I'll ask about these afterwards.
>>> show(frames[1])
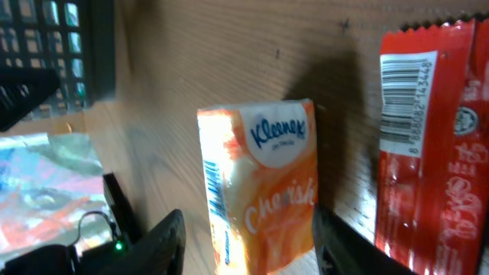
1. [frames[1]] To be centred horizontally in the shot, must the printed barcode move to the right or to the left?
left
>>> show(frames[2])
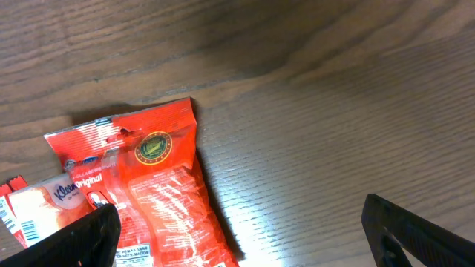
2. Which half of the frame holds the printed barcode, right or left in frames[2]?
left
